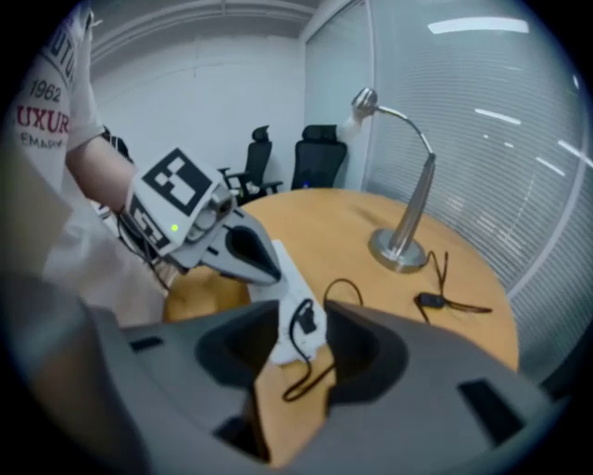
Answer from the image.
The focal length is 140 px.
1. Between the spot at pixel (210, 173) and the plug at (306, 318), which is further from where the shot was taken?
the plug at (306, 318)
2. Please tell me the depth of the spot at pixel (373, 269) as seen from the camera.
approx. 28.3 centimeters
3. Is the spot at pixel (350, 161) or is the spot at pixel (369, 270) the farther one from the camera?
the spot at pixel (350, 161)
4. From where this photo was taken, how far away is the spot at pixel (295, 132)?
approx. 159.1 centimeters
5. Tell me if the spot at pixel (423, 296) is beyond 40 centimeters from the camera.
nope
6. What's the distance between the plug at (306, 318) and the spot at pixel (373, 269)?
approx. 19.8 centimeters
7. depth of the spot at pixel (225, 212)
approx. 15.3 centimeters
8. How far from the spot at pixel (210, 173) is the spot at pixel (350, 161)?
approx. 117.1 centimeters
